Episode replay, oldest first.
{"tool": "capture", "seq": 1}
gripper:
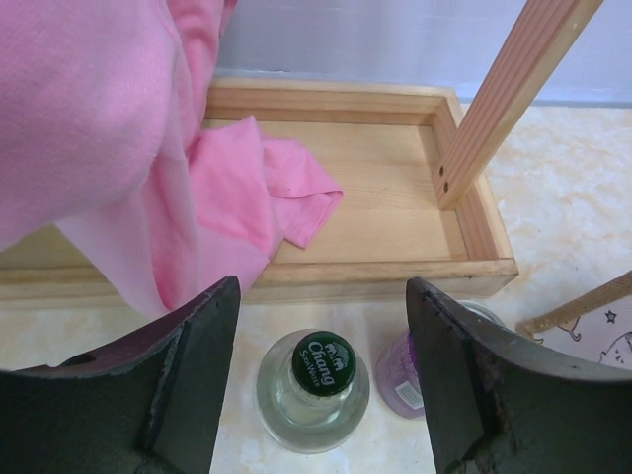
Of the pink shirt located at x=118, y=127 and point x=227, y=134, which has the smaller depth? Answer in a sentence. Of the pink shirt located at x=118, y=127 and point x=227, y=134, the shallower in depth is the pink shirt located at x=118, y=127.
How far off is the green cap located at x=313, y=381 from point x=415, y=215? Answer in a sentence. Going straight from point x=415, y=215 to the green cap located at x=313, y=381 covers 11.0 in.
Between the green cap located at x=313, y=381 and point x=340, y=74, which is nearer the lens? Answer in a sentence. Depth-wise, of point x=340, y=74 and the green cap located at x=313, y=381, the nearer is the green cap located at x=313, y=381.
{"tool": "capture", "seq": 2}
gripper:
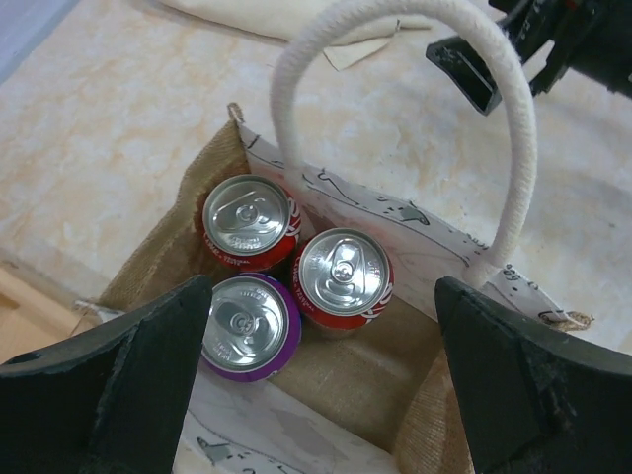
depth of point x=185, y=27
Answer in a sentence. The distance between the camera and point x=185, y=27 comes out to 16.9 in.
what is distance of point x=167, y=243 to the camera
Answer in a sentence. From the viewpoint of this photo, point x=167, y=243 is 8.6 in away.
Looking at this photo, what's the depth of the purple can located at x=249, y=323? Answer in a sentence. From the look of it, the purple can located at x=249, y=323 is 8.7 in from the camera.
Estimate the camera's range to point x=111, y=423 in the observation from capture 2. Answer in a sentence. The distance between the lens and point x=111, y=423 in the observation from capture 2 is 3.2 in.
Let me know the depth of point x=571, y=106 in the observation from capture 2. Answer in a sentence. The distance between the camera and point x=571, y=106 in the observation from capture 2 comes out to 16.0 in.
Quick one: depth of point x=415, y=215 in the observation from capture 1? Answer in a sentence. The depth of point x=415, y=215 in the observation from capture 1 is 15.8 in.
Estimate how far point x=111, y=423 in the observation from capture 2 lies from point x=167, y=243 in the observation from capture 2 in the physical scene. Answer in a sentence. The distance from point x=167, y=243 in the observation from capture 2 to point x=111, y=423 in the observation from capture 2 is 5.8 in.
